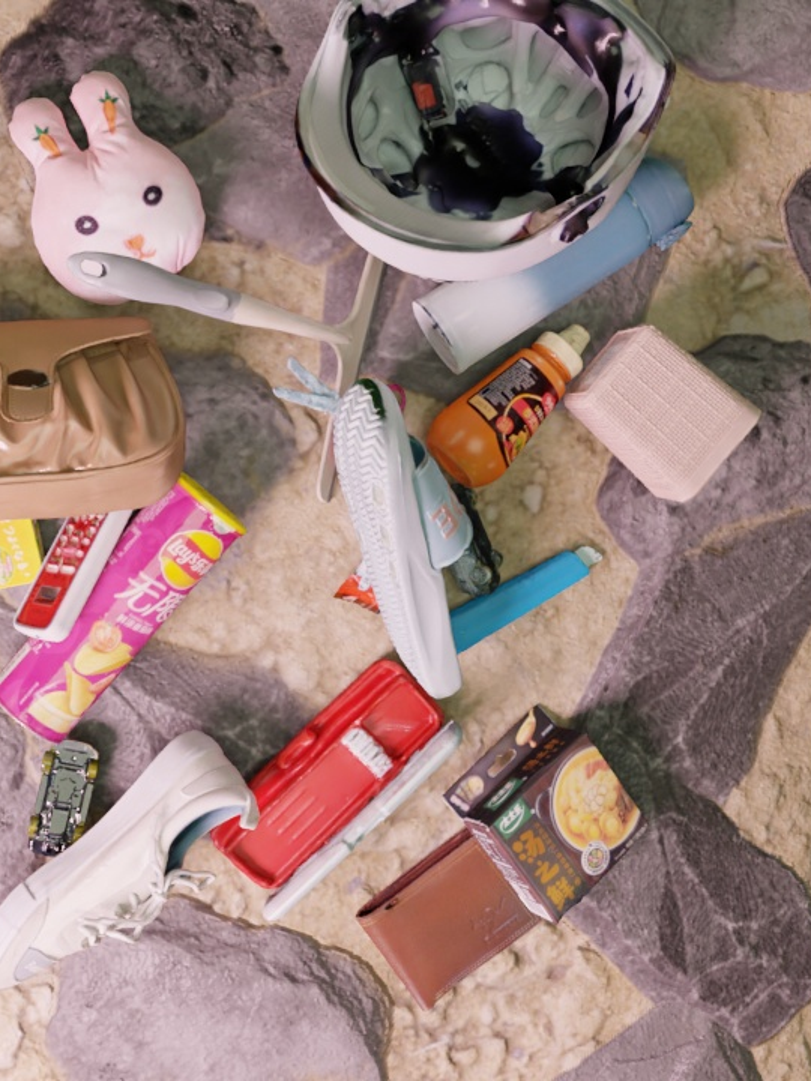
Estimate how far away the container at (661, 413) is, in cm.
104.5
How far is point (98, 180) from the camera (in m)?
0.95
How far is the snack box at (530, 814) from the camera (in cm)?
108.2
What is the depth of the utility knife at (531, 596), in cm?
108.3
